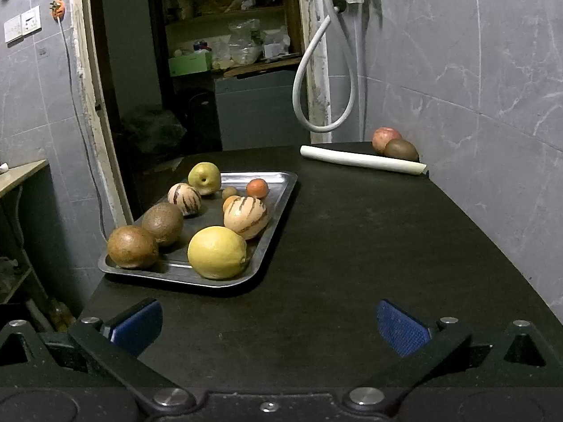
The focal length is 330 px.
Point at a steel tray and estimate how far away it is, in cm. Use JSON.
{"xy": [173, 266], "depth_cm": 37.6}
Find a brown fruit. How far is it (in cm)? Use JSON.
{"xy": [131, 244], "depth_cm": 34.6}
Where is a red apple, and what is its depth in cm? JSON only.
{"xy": [383, 135], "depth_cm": 63.3}
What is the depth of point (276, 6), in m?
1.865
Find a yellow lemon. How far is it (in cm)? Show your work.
Position in the image: (217, 252)
Endpoints: (187, 252), (246, 252)
Size in the image = 246 - 187 = 59 px
True size ≈ 6.1 cm
Distance from the camera = focal length × true size / size in the image = 330 × 6.1 / 59 = 34.1 cm
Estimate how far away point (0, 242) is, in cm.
99.5
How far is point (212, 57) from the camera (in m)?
2.015
